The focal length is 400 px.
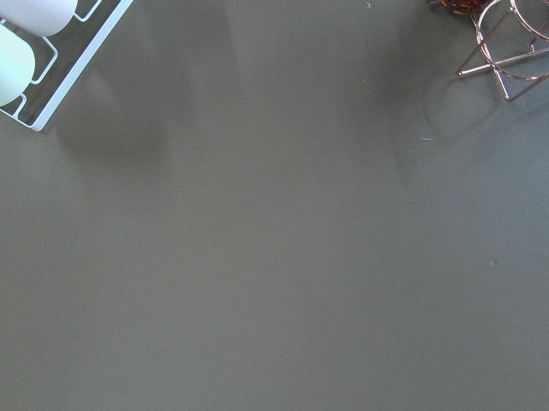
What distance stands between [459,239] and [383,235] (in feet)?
0.250

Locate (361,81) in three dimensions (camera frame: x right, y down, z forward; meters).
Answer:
(0.093, -0.136, 0.428)

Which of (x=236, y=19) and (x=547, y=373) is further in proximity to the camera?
(x=236, y=19)

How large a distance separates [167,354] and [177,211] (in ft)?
0.470

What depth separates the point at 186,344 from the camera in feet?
1.299

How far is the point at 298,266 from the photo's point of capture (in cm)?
40.3

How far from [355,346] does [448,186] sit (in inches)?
7.38

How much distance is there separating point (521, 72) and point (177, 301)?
0.435 m

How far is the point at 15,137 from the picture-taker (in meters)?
0.432

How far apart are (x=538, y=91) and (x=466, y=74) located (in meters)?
0.078

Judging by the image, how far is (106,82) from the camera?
1.434 feet

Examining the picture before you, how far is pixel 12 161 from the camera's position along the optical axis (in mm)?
428

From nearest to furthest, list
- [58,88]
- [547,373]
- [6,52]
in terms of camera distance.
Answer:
1. [6,52]
2. [547,373]
3. [58,88]

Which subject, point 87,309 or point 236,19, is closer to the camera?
point 87,309

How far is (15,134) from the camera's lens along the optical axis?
17.02 inches

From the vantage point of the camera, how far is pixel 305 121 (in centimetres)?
42.4

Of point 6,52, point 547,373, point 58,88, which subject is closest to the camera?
point 6,52

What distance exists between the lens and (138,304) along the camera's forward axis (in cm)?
40.3

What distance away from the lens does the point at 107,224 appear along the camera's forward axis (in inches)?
16.35

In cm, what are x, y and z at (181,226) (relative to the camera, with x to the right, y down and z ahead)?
(-9.7, 1.9, 41.3)

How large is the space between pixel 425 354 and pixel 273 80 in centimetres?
31.9

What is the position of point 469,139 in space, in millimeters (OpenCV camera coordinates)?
(203, -71, 416)
